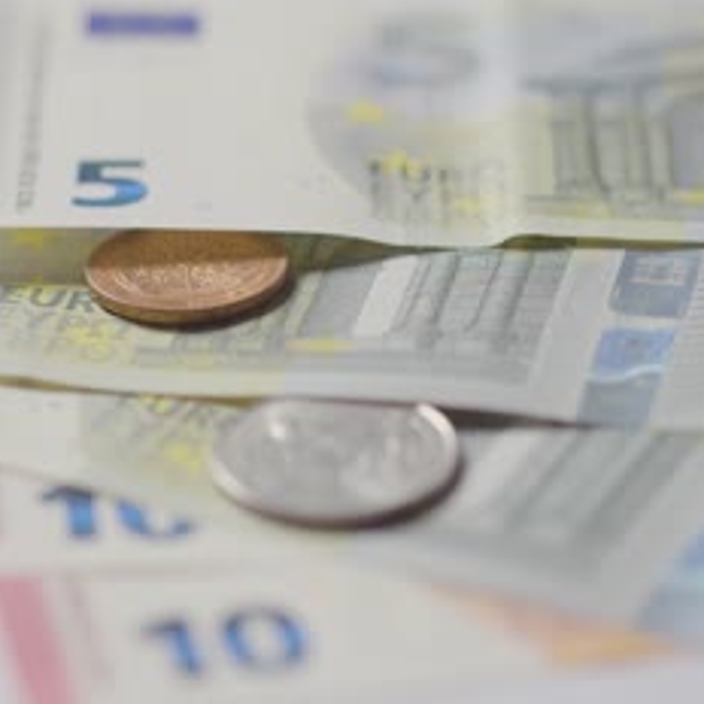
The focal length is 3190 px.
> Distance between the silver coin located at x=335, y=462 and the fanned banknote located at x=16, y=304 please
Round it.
It's about 5 cm.
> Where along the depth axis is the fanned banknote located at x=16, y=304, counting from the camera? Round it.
It's 33 cm away.
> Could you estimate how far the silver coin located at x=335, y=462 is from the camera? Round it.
The camera is 31 cm from the silver coin located at x=335, y=462.
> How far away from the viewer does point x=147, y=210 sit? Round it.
I'd estimate 34 cm.
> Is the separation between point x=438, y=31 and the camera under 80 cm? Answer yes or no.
Yes
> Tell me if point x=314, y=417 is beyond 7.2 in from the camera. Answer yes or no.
Yes
